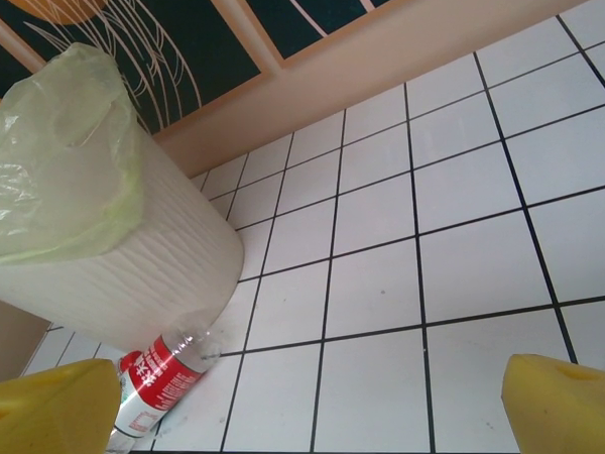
Input: Compared with the white tiles at (382,288), is the liner bag at (59,178) closer to the camera?
[1] Yes
[2] No
Output: 1
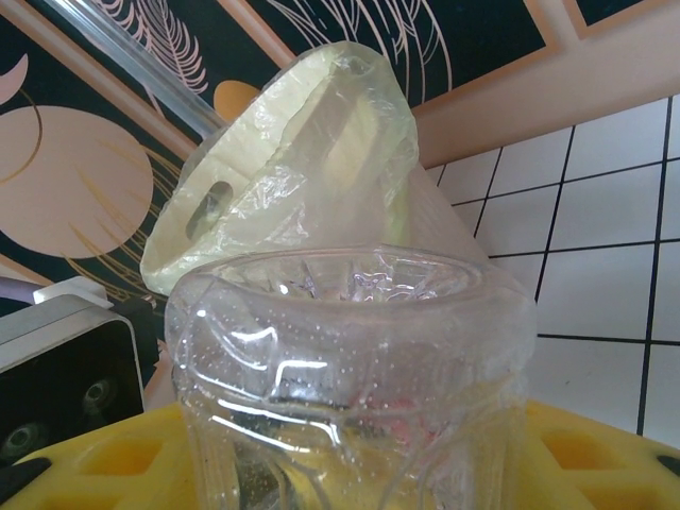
Input: Compared with the point at (199,49), is the point at (526,58) closer to the camera?
[1] No
[2] Yes
Output: 2
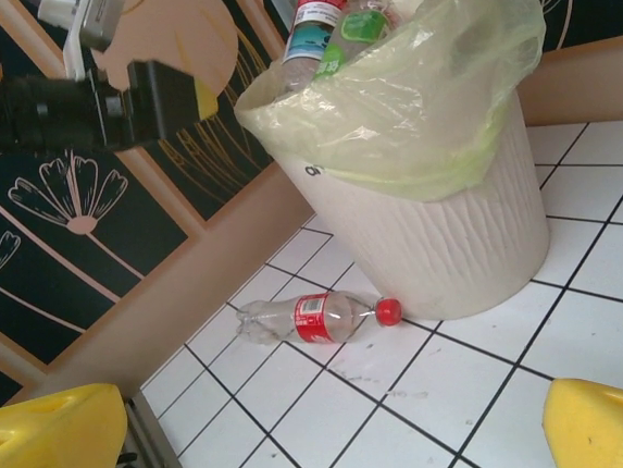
Input: Compared with the bin at (444,231), is the point at (602,52) closer to the camera?
[1] No
[2] Yes
Output: 1
